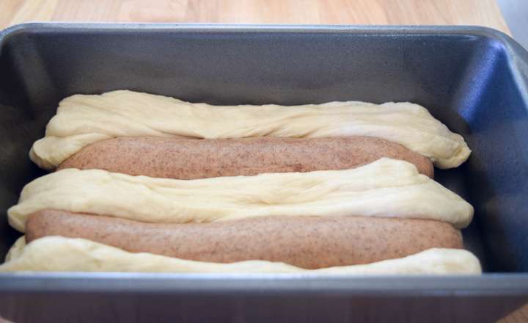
length of the brown speckled dough roll at pixel [257, 236] (centimeters) ... 18.1
camera-to-brown speckled dough roll at pixel [257, 236] distance (centimeters) ... 29.9
the dough at pixel [246, 195] end-to-end length (centimeters) ... 20.2
distance from camera to the dough at pixel [246, 195] (centimeters) ... 31.9
the brown speckled dough roll at pixel [257, 236] distance from the dough at pixel [246, 195] (centimeters) ... 2.7
